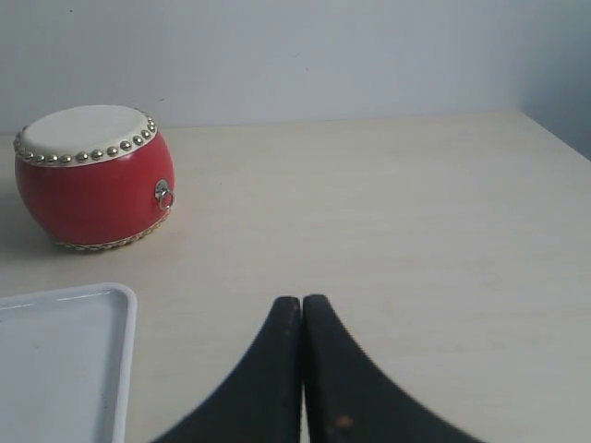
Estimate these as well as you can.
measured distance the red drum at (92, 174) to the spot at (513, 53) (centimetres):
59.1
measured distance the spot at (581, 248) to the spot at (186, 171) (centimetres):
43.2
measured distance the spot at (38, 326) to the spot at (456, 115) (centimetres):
61.3
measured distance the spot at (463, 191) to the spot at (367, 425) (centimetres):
49.1
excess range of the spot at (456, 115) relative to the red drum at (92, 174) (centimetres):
32.0
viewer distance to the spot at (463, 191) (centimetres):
51.8
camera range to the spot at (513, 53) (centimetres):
66.2
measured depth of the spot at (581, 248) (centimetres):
43.0
